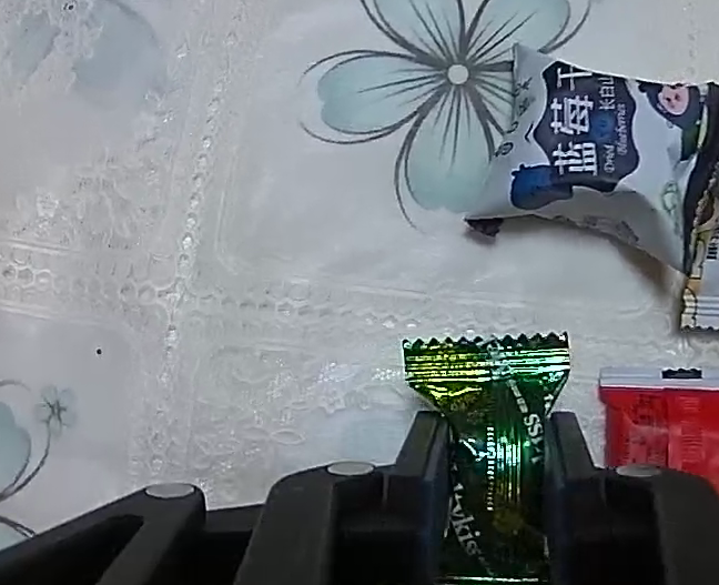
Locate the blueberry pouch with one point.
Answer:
(595, 161)

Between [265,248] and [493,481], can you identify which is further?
[265,248]

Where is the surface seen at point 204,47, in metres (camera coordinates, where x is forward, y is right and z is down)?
(0.215, -0.043, -0.065)

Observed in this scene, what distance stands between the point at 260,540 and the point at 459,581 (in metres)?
0.068

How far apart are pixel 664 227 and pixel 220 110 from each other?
115 millimetres

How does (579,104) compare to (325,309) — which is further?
(325,309)

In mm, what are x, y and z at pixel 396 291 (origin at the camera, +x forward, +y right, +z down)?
(199, 9, 0)

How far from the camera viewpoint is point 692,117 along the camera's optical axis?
0.179 meters

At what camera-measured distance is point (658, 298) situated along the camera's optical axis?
194mm

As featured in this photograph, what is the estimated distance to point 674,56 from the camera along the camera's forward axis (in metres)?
0.206

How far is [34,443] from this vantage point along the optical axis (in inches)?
7.79

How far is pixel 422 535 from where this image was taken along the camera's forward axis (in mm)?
103

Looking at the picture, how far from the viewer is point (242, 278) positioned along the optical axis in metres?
0.202

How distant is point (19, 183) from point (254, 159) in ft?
0.219

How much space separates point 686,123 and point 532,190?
0.040 meters

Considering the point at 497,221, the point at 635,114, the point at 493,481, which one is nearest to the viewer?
the point at 493,481

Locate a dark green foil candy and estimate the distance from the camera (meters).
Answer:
(495, 472), 0.149 meters

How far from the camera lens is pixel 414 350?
164mm

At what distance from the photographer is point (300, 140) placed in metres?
0.208
